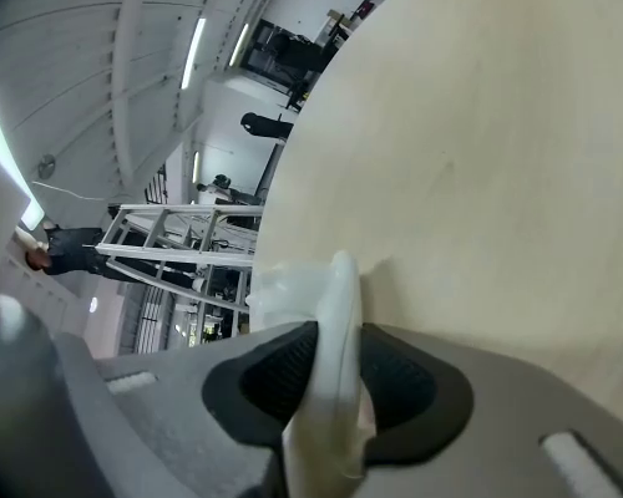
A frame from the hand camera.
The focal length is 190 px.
Depth-wise, the spot at (441,223) or the spot at (194,265): which comes first?
1) the spot at (441,223) 2) the spot at (194,265)
Answer: 1
What's the camera's distance to the spot at (386,238)?
1) 5.0 inches 2) 8.9 inches
Answer: 1
Who's farther from the camera here, the spot at (406,151) or the spot at (425,223)?
1) the spot at (406,151) 2) the spot at (425,223)
Answer: 1
